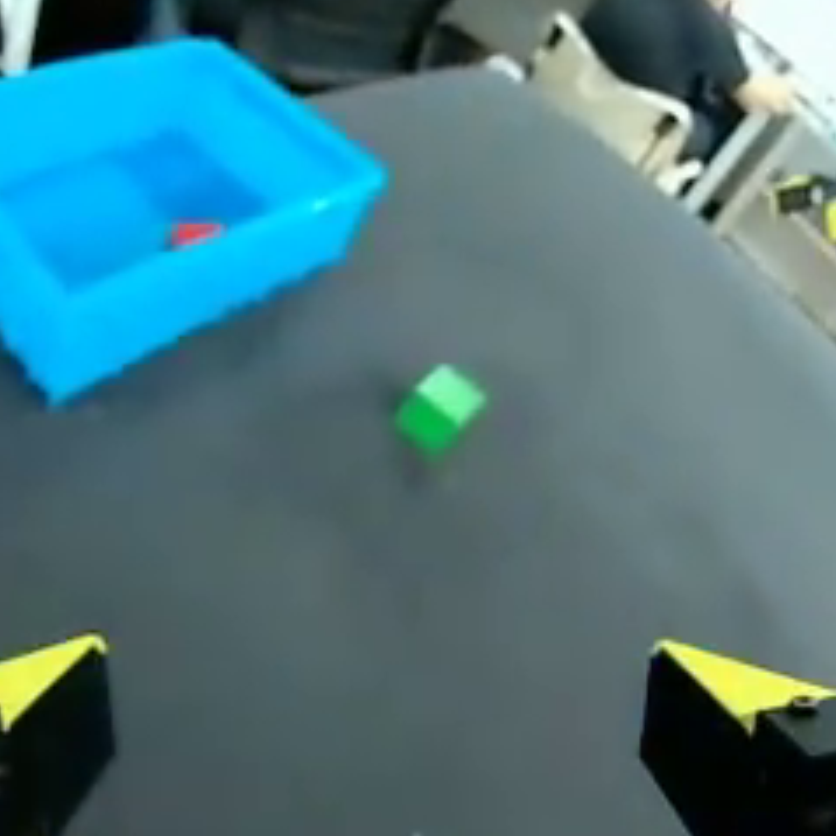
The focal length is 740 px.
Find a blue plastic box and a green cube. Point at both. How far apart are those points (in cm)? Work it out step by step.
Blue plastic box: at (61, 173), depth ~ 41.3 cm
Green cube: at (442, 407), depth ~ 38.4 cm
Gap across the image ~ 26.9 cm
Depth gap = 41.3 - 38.4 = 2.9 cm
Total distance = sqrt(gap across the image**2 + depth gap**2) = sqrt(26.9**2 + 2.9**2) = 27.1 cm
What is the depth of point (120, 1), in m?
1.614
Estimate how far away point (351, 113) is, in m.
0.621
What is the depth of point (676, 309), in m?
0.638
